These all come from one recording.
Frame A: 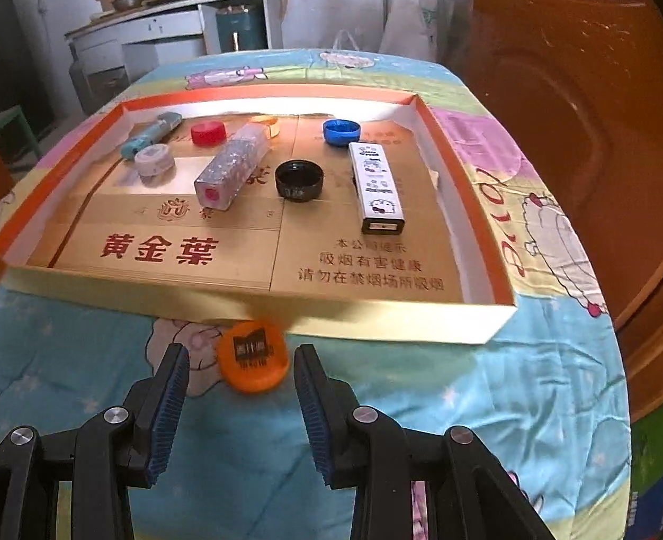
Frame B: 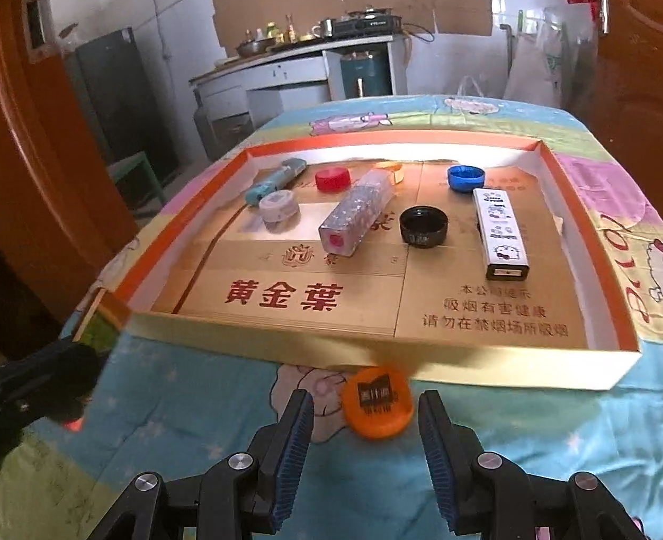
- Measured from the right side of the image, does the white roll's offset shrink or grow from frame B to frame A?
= grow
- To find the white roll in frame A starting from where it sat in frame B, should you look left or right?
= left
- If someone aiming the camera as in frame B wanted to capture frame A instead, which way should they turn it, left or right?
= right
